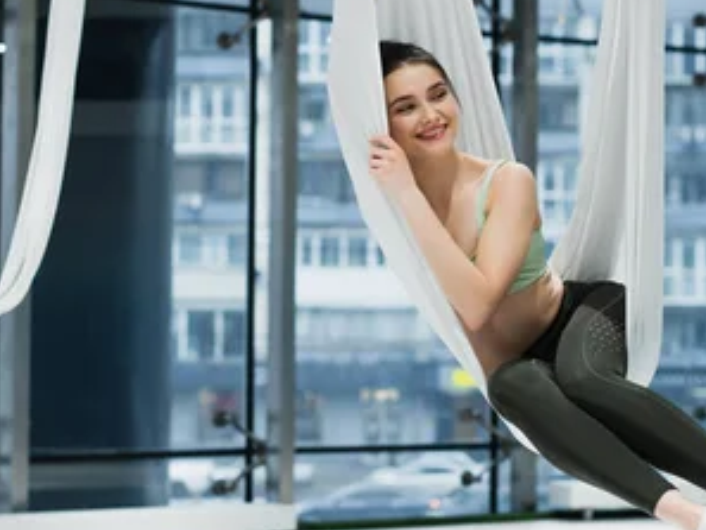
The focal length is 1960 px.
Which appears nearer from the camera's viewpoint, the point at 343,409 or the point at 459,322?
the point at 459,322

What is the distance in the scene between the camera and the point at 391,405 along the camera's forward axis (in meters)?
11.0

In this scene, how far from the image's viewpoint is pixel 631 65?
4935mm

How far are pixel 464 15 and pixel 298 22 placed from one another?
5368 millimetres

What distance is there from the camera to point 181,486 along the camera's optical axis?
34.0 ft

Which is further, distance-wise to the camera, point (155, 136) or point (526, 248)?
point (155, 136)

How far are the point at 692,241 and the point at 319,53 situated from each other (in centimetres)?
263

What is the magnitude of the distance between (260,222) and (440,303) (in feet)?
19.6

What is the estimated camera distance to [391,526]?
10.7m

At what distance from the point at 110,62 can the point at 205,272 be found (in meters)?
1.22

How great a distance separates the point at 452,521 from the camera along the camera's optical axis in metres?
10.9

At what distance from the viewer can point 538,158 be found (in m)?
11.4

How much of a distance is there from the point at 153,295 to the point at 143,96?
3.44ft

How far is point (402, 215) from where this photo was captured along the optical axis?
4599 mm

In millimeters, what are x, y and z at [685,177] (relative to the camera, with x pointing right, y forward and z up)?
(2021, 11932, 535)

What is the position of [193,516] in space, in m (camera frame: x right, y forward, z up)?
(-0.79, 9.79, -1.26)

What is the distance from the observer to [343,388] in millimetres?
10957

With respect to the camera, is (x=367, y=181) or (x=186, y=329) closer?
(x=367, y=181)

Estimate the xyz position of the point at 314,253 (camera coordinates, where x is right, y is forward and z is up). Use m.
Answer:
(-0.21, 10.87, 0.07)

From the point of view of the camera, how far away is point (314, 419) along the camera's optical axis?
426 inches

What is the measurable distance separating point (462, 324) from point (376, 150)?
465mm
